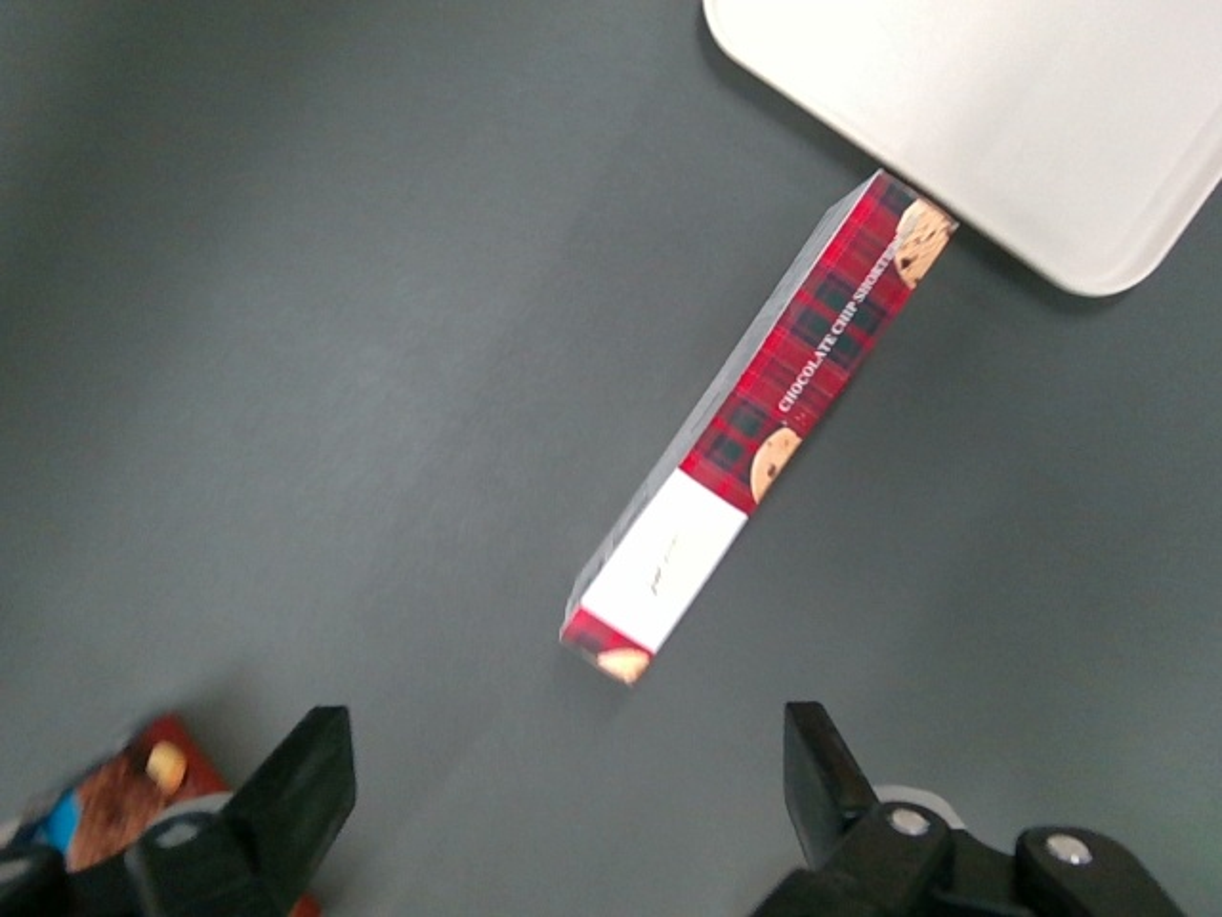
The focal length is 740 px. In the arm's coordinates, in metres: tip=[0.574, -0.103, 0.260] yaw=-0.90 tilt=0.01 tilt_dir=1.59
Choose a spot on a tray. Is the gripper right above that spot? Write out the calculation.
Tray: at (1012, 115)
Spot straight below the gripper: (596, 492)
Gap right in the image ≈ 0.216 m
Gap up in the image ≈ 0.193 m
Image right, in the arm's axes = (cos(yaw), sin(yaw)) = (cos(-0.90), sin(-0.90)) = (0.622, -0.783)
Image up, in the arm's axes = (-sin(yaw), cos(yaw)) = (0.783, 0.622)
Move = gap right × image right + gap up × image up = 0.216 × (0.622, -0.783) + 0.193 × (0.783, 0.622) = (0.285, -0.049) m
Goal = tip + move = (0.574, -0.103) + (0.285, -0.049) = (0.859, -0.152) m
Length of the move = √(0.285² + (-0.049)²) = 0.289 m
Lined up (within 0.02 m)? 0.289 ≥ 0.02, so no
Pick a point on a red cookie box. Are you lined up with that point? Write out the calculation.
Red cookie box: at (764, 411)
Spot straight below the gripper: (596, 492)
Gap right in the image ≈ 0.075 m
Gap up in the image ≈ 0.051 m
Image right, in the arm's axes = (cos(yaw), sin(yaw)) = (cos(-0.90), sin(-0.90)) = (0.622, -0.783)
Image up, in the arm's axes = (-sin(yaw), cos(yaw)) = (0.783, 0.622)
Move = gap right × image right + gap up × image up = 0.075 × (0.622, -0.783) + 0.051 × (0.783, 0.622) = (0.087, -0.027) m
Goal = tip + move = (0.574, -0.103) + (0.087, -0.027) = (0.661, -0.130) m
Length of the move = √(0.087² + (-0.027)²) = 0.091 m
Lined up (within 0.02 m)? 0.091 ≥ 0.02, so no
